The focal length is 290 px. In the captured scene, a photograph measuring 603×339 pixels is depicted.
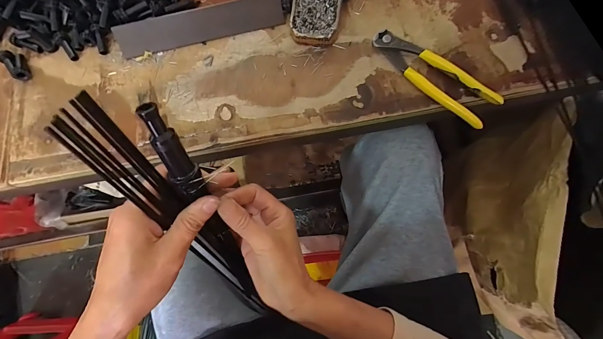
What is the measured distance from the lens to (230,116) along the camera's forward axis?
1.179ft

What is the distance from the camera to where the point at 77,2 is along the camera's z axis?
383 millimetres

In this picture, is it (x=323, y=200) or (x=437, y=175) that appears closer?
(x=437, y=175)

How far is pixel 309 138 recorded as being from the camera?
1046 millimetres

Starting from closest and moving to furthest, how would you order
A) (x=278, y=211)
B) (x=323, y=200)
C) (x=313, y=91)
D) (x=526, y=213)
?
1. (x=278, y=211)
2. (x=313, y=91)
3. (x=526, y=213)
4. (x=323, y=200)

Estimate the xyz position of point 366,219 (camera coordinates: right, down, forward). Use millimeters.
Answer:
(97, 74, 425)

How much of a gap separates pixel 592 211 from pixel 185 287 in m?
0.584

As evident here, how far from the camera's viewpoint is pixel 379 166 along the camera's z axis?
40.8cm

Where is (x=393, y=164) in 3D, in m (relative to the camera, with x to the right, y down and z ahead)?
(0.128, -0.007, 0.400)

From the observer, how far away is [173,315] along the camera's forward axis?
394 mm

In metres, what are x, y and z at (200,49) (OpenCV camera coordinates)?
(-0.135, -0.160, 0.382)

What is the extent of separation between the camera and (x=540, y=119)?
17.01 inches

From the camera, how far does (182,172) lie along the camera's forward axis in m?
0.220

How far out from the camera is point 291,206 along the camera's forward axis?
1.014m

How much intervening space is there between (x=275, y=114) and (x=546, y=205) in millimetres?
366

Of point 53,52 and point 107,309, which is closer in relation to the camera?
point 107,309

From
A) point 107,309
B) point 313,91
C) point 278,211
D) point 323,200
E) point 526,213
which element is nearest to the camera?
point 107,309

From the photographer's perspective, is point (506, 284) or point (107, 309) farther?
point (506, 284)

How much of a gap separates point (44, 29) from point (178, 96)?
0.670ft

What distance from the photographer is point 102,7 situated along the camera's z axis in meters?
0.375

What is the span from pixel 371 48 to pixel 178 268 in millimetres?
333

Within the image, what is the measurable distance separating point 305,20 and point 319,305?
1.102ft

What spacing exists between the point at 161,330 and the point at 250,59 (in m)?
0.400
